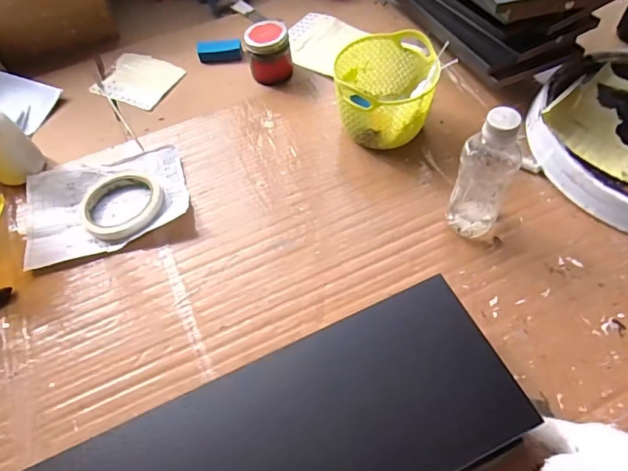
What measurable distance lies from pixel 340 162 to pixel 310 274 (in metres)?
0.167

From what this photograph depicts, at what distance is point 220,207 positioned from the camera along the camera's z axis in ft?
1.977

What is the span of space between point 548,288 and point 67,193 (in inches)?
23.23

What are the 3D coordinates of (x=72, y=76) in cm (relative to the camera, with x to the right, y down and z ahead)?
(-39.5, -26.1, 78.4)

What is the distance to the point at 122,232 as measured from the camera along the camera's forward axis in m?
0.591

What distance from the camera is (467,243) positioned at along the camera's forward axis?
55.2 centimetres

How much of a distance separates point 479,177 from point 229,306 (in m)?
0.296

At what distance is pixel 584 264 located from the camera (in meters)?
0.533

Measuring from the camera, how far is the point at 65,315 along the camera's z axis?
0.535 meters

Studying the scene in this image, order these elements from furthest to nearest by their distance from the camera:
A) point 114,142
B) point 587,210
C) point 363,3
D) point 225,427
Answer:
point 363,3, point 114,142, point 587,210, point 225,427

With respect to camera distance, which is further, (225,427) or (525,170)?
(525,170)

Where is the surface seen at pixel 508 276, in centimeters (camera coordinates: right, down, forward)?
(21.5, 4.5, 52.8)

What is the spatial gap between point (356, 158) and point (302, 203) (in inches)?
3.95

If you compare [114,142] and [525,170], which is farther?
[114,142]

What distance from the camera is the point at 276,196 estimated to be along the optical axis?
60.4 centimetres

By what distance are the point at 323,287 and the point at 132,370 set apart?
0.717ft

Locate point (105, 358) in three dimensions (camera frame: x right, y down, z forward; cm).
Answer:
(-22.0, 13.0, 50.5)

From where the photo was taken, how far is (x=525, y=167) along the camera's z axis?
0.605 metres

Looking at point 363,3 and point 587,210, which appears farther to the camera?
point 363,3

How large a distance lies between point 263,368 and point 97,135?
0.447 meters

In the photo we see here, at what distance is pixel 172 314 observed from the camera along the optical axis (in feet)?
1.729

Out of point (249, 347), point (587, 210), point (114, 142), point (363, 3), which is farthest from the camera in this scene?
point (363, 3)

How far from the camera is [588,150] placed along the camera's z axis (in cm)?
58.9
